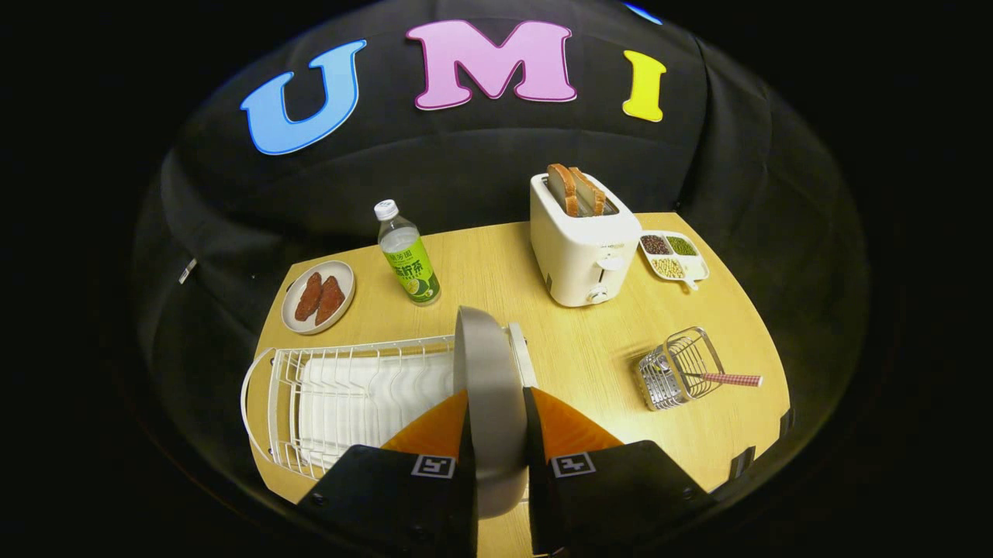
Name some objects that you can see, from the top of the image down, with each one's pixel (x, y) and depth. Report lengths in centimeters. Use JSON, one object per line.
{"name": "bread slice", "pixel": [561, 183], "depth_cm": 31.6}
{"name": "bread slice", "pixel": [590, 194], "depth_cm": 32.6}
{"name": "green labeled bottle", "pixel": [401, 243], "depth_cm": 32.1}
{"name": "white toaster", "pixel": [582, 260], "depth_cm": 31.8}
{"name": "white divided dish", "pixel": [694, 268], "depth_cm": 43.5}
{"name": "white round plate", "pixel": [344, 273], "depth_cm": 47.3}
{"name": "brown meat piece", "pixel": [332, 297], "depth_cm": 42.9}
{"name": "brown meat piece", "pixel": [309, 302], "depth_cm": 42.4}
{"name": "white dish rack", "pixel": [322, 402], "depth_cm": 29.5}

